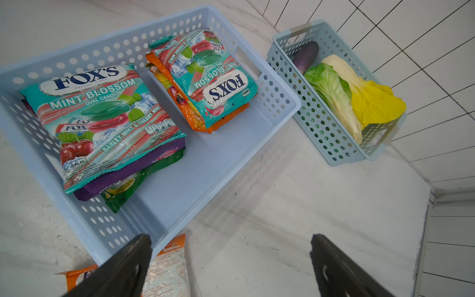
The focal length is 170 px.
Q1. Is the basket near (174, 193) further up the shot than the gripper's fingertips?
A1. Yes.

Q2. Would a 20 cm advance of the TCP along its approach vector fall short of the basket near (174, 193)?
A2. No.

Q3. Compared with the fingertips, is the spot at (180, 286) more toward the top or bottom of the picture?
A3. Bottom.

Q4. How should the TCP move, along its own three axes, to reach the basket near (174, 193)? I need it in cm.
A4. Left by 9.2 cm / down by 8.9 cm / forward by 14.3 cm.

